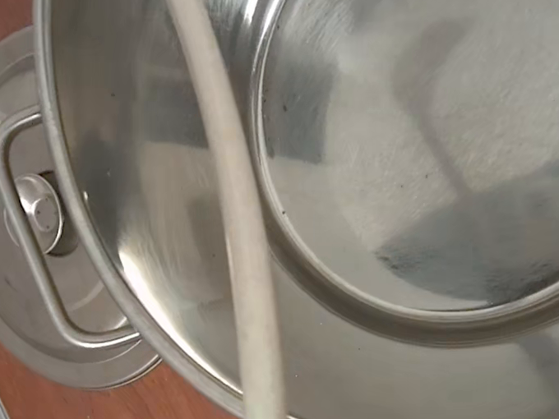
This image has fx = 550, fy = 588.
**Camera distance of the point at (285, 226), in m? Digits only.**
0.360

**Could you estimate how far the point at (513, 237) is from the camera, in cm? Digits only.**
30.8

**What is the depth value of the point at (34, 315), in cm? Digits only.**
46.0

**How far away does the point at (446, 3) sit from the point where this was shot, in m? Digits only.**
0.322

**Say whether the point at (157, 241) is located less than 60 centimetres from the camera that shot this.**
Yes.

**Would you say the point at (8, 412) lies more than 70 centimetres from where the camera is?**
No.

